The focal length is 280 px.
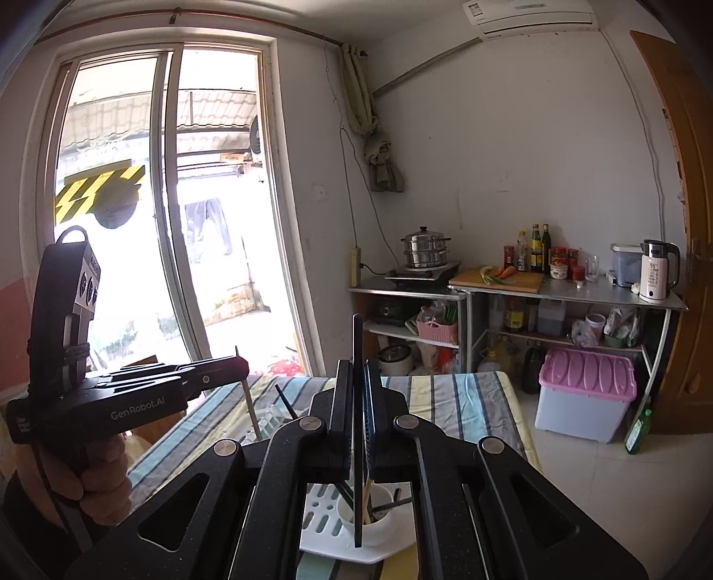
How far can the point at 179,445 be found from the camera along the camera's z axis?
44.9cm

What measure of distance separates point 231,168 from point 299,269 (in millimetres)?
2332

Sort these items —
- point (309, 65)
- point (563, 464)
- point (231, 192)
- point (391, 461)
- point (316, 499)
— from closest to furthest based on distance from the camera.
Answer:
point (391, 461), point (316, 499), point (563, 464), point (309, 65), point (231, 192)

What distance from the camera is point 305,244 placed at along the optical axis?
145.5 cm

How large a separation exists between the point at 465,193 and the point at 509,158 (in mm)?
364

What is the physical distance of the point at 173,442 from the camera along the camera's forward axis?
0.454 m

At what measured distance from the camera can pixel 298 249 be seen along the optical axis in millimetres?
1456

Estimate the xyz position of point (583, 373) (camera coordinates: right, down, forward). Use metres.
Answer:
(1.084, 0.347, 0.922)

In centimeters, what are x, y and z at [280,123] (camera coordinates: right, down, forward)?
(-41.4, -98.3, 126.7)

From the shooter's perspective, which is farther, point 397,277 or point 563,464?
point 397,277

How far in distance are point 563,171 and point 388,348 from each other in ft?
5.081

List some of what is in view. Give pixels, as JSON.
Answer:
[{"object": "glass sliding door", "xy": [178, 223]}, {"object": "black chopstick", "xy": [358, 513]}]

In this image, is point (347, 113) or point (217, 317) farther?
point (217, 317)

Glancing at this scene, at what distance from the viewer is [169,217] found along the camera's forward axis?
101.1 centimetres

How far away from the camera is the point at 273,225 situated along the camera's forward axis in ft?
4.837

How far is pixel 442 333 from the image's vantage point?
1.339 m

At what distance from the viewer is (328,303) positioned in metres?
1.596

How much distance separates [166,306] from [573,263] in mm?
2055
